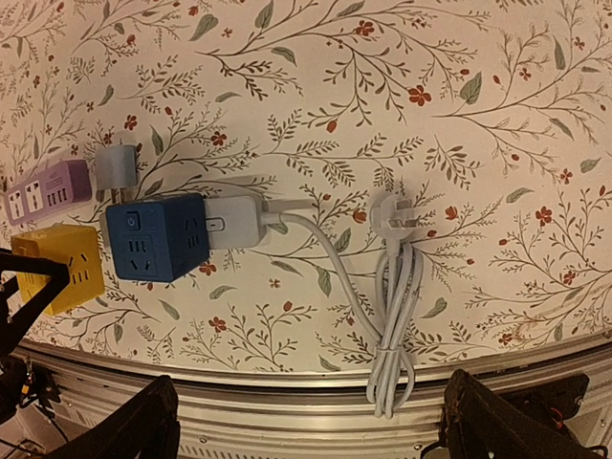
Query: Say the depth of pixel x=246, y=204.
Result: Approx. 26.1cm
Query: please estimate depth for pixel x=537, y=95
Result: Approx. 23.1cm
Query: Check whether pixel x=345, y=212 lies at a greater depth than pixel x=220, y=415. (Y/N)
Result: N
